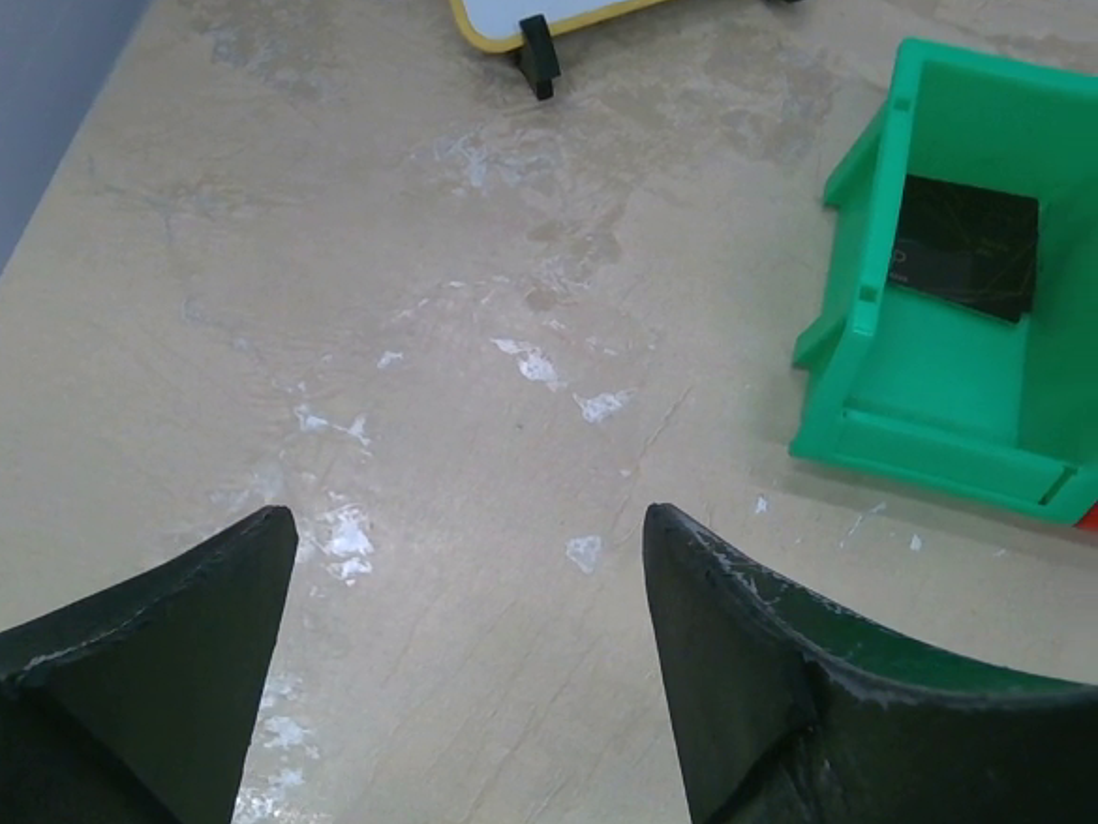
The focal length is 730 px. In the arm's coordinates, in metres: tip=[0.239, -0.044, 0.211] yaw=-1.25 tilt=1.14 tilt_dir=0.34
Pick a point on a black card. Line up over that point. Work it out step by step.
Black card: pixel (963, 244)
Going straight down, the gripper lands at: (501, 581)
Error right in the picture ≈ 0.230 m
Error up in the picture ≈ 0.161 m
Picture right, in the arm's axes = (cos(yaw), sin(yaw)) = (cos(-1.25), sin(-1.25)) = (0.315, -0.949)
Picture up, in the arm's axes = (-sin(yaw), cos(yaw)) = (0.949, 0.315)
Move = error right · picture right + error up · picture up = 0.230 · (0.315, -0.949) + 0.161 · (0.949, 0.315) = (0.225, -0.168) m
New position = tip + move = (0.239, -0.044) + (0.225, -0.168) = (0.464, -0.212) m
Length of the move = √(0.225² + (-0.168)²) = 0.281 m
Lined up to begin with (within 0.02 m)? 0.281 ≥ 0.02, so no
